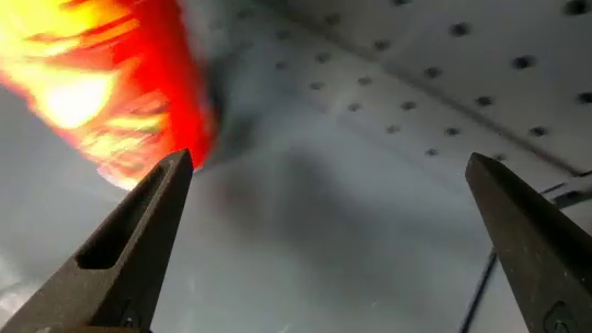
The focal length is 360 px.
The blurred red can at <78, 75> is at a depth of 12 cm.
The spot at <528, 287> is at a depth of 9 cm.
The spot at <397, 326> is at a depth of 19 cm.
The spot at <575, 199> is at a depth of 17 cm.
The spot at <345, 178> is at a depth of 22 cm.
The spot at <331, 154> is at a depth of 22 cm.
